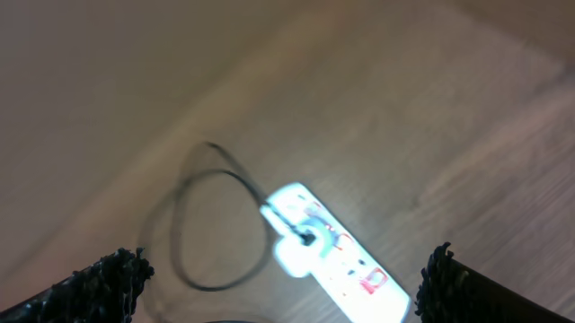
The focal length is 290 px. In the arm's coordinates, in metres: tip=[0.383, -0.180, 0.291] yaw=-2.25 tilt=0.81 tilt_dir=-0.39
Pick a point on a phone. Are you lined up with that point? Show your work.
Phone: pixel (372, 300)
Where the gripper would land if lowered straight down: (352, 264)
Gap right in the picture ≈ 0.019 m
Gap up in the picture ≈ -0.038 m
Picture right, in the arm's axes = (cos(yaw), sin(yaw)) = (cos(-2.25), sin(-2.25)) = (-0.628, -0.778)
Picture up, in the arm's axes = (-sin(yaw), cos(yaw)) = (0.778, -0.628)
Move = gap right × picture right + gap up × picture up = 0.019 × (-0.628, -0.778) + (-0.038) × (0.778, -0.628) = (-0.041, 0.009) m
Goal = tip + move = (0.383, -0.180) + (-0.041, 0.009) = (0.342, -0.171) m
Distance to move = √((-0.041)² + 0.009²) = 0.042 m
Lined up (within 0.02 m)? 0.042 ≥ 0.02, so no
